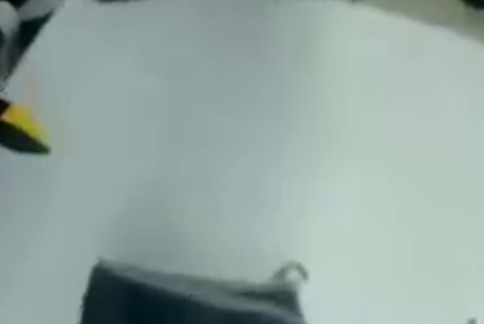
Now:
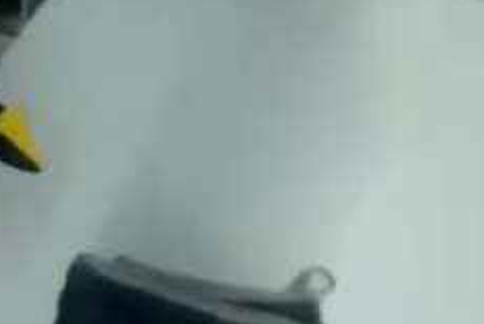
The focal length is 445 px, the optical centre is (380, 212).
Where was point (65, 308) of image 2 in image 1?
[89, 307]
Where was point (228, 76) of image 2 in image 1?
[204, 106]
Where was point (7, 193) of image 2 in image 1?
[16, 217]
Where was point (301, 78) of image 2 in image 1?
[267, 105]
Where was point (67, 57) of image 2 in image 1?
[59, 94]
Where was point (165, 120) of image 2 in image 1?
[153, 147]
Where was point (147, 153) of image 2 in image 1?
[139, 177]
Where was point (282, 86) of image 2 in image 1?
[251, 113]
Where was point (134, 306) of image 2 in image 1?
[146, 301]
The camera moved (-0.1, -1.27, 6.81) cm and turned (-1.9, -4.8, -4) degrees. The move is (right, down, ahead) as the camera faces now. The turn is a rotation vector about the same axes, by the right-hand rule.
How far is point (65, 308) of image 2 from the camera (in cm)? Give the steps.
In image 1: (89, 307)
Lens distortion: too large to triangulate
Depth by eye ≈ 21.6 cm
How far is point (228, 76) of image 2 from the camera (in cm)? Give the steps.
In image 1: (204, 106)
Lens distortion: too large to triangulate
Depth by eye ≈ 39.6 cm
